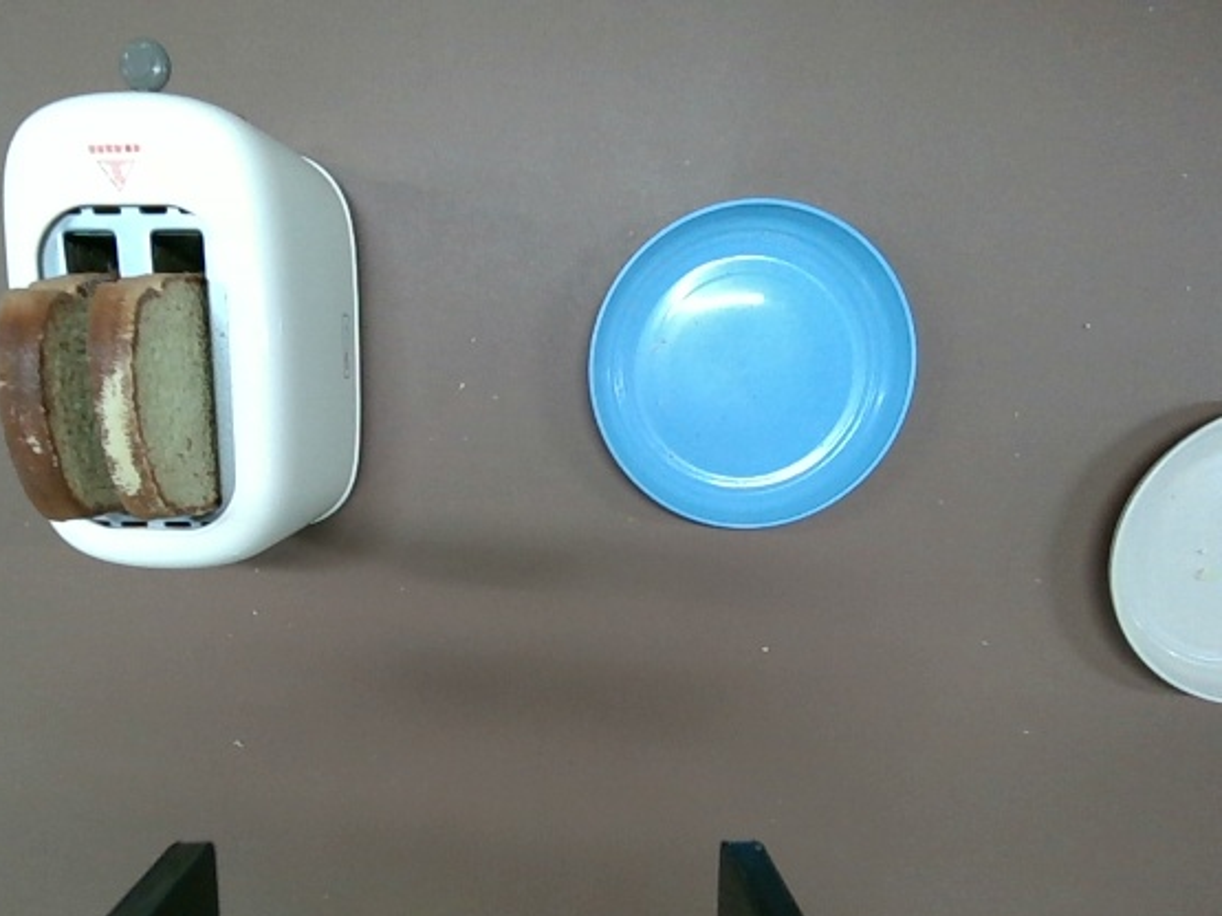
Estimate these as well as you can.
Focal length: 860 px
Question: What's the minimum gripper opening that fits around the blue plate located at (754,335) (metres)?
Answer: The blue plate located at (754,335): about 0.197 m.

